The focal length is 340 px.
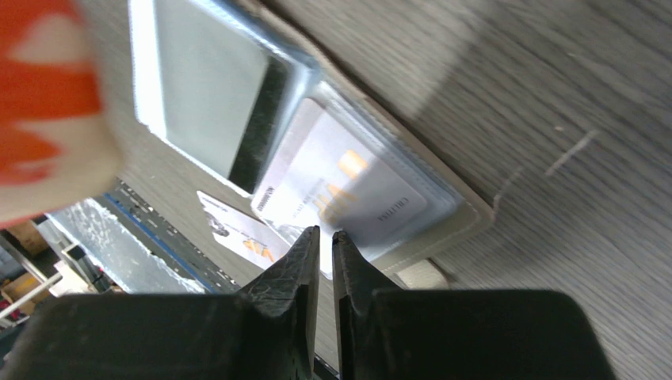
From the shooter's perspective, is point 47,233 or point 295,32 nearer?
point 295,32

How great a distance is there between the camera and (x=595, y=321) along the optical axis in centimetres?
11.5

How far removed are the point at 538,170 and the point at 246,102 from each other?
0.099 m

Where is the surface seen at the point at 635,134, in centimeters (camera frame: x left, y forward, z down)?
(-7.0, 7.8, -1.4)

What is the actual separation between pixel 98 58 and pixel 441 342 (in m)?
0.241

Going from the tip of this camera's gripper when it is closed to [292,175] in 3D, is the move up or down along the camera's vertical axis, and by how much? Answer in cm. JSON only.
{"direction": "up", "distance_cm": 2.6}

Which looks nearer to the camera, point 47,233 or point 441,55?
point 441,55

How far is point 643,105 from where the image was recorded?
74 mm

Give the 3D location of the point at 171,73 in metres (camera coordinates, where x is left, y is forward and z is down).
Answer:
(0.065, 0.138, -0.049)

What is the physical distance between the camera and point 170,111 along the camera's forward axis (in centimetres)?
15.8

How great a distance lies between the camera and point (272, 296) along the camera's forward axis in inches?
3.02

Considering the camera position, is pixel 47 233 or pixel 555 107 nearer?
pixel 555 107

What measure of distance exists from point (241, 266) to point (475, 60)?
232mm

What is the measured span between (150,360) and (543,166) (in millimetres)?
100

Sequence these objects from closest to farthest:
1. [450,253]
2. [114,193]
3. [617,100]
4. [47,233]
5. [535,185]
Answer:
1. [617,100]
2. [535,185]
3. [450,253]
4. [114,193]
5. [47,233]

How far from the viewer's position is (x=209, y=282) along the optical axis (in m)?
0.345

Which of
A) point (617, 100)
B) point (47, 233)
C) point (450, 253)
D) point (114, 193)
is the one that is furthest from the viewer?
point (47, 233)

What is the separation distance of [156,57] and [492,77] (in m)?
0.124

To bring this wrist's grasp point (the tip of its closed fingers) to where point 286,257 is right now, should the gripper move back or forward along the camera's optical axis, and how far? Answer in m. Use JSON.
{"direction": "back", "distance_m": 0.042}

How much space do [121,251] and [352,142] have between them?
1.637ft

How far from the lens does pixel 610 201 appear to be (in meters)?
0.089

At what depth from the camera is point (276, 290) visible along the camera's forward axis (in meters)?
0.081

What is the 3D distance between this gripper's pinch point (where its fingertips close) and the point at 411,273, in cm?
4.2

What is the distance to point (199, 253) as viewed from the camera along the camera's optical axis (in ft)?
1.018

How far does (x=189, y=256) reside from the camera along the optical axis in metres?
0.335

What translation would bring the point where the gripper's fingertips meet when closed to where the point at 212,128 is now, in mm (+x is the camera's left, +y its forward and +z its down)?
(49, 1, -47)

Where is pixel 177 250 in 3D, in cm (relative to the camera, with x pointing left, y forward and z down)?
(15.6, 34.3, 5.7)
